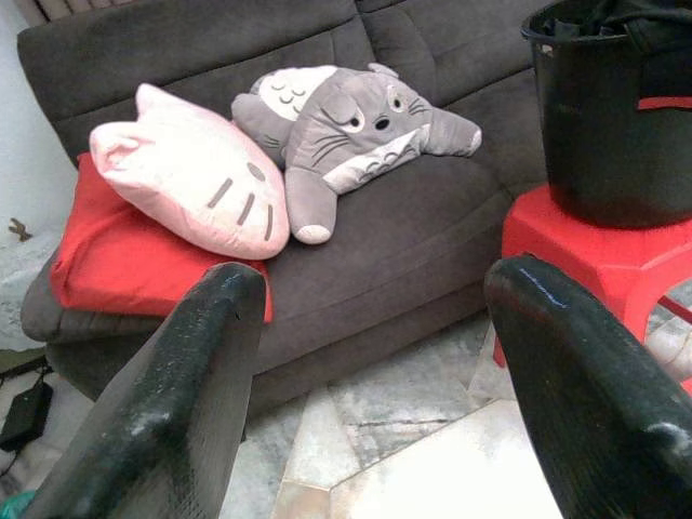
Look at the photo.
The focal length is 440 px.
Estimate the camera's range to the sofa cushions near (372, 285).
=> The sofa cushions near (372, 285) sits about 85.8 cm away.
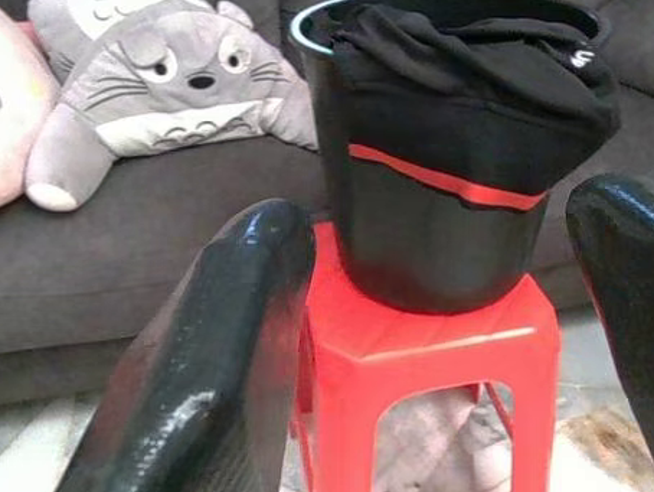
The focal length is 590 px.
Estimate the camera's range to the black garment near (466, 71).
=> The black garment near (466, 71) sits about 42.8 cm away.
